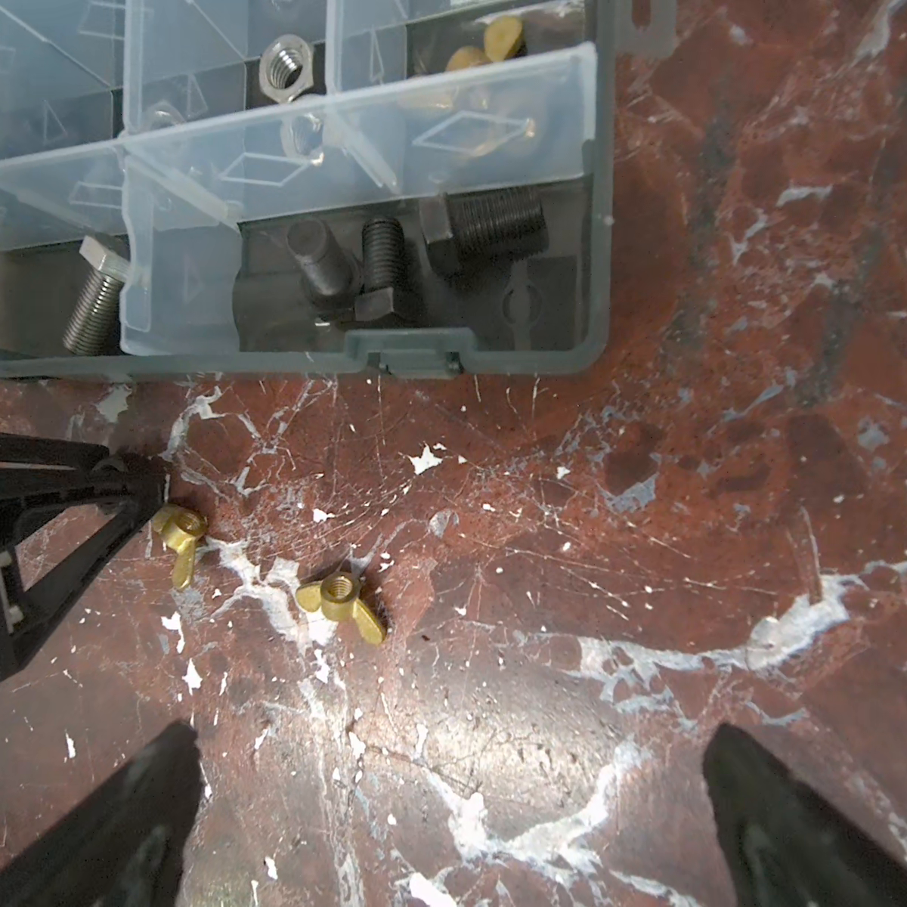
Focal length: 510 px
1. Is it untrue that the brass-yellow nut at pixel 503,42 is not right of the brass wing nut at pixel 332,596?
Yes
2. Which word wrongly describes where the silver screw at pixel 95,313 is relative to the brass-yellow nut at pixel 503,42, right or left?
Right
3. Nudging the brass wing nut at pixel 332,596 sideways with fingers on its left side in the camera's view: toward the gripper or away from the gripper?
Toward the gripper
